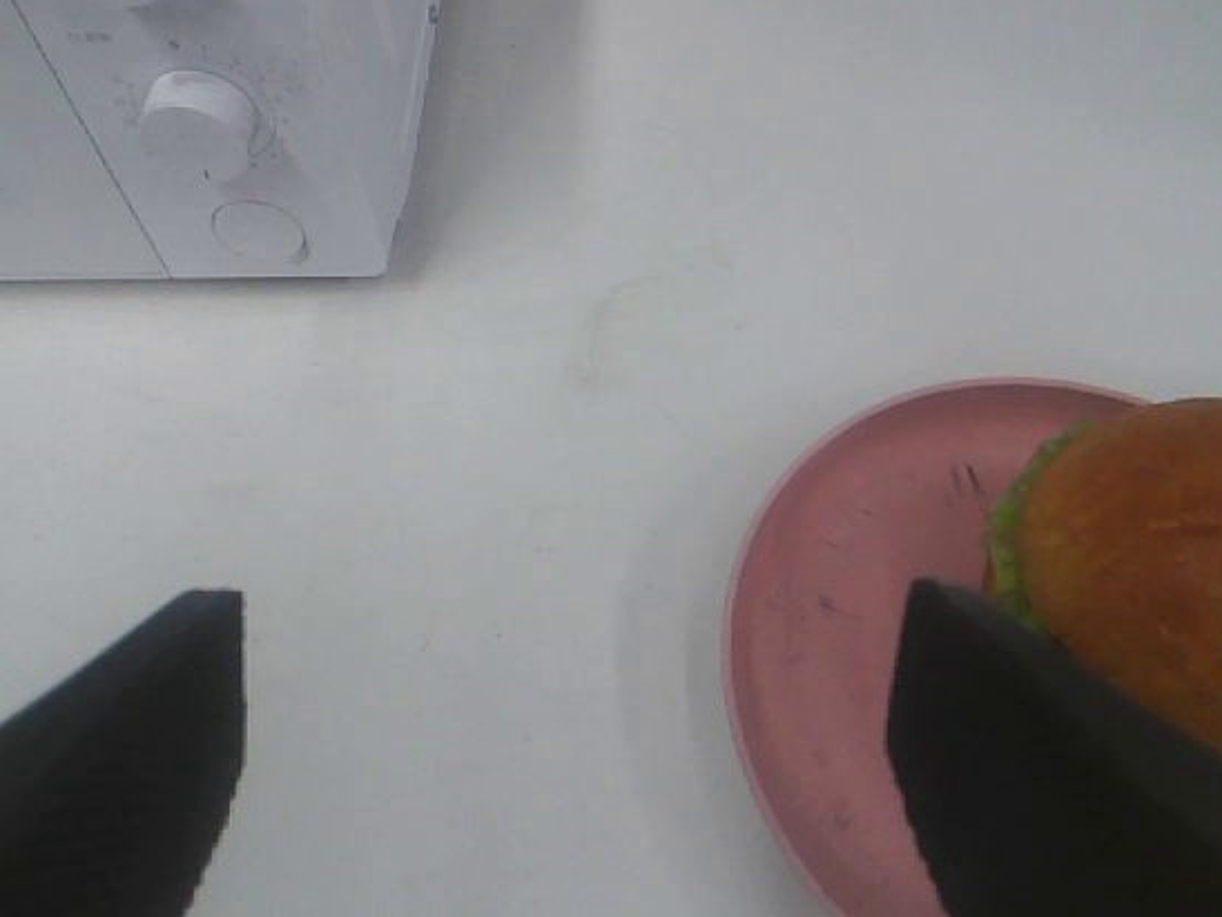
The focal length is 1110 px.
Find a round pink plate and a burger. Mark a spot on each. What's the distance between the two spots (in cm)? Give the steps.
Round pink plate: at (859, 578), depth: about 38.5 cm
Burger: at (1171, 556), depth: about 28.4 cm
Offset across the image: about 5.8 cm
Depth offset = 38.5 - 28.4 = 10.1 cm
Straight-line distance = sqrt(offset across the image^2 + depth offset^2) = sqrt(5.8^2 + 10.1^2) = 11.6 cm
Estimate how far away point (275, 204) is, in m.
0.424
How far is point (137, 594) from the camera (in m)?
0.406
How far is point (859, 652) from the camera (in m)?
0.371
